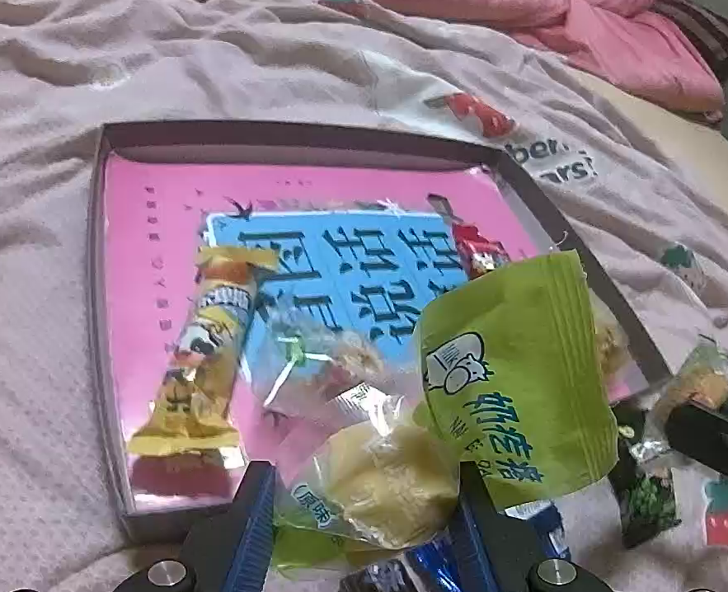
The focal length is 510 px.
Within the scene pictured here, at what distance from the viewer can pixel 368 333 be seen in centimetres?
25.1

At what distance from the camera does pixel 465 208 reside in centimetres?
36.1

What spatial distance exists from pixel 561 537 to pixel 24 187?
12.75 inches

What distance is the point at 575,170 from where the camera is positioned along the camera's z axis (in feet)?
1.411

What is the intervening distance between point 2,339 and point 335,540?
174 millimetres

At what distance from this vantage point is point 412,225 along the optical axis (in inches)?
12.81

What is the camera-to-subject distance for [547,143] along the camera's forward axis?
43.3 centimetres

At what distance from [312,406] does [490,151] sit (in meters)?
0.282

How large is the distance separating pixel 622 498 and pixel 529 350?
19.6 centimetres

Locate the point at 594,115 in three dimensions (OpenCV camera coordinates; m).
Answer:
(0.285, -0.232, 0.563)

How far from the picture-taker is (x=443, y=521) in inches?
3.93

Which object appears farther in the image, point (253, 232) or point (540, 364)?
point (253, 232)

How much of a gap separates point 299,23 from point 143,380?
0.456m

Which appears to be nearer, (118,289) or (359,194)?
(118,289)

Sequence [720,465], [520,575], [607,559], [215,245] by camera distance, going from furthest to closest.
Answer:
[215,245] → [607,559] → [720,465] → [520,575]

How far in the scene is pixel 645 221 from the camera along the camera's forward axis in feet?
1.372

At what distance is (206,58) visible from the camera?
370mm

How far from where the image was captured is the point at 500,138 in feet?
1.432

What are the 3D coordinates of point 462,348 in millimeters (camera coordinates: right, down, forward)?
(19, 10, 97)

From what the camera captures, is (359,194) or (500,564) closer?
(500,564)

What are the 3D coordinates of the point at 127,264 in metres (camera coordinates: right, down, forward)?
(-0.115, -0.017, 0.229)

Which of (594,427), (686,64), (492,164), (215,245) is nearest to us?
(594,427)

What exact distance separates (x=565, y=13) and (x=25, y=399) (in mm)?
1131
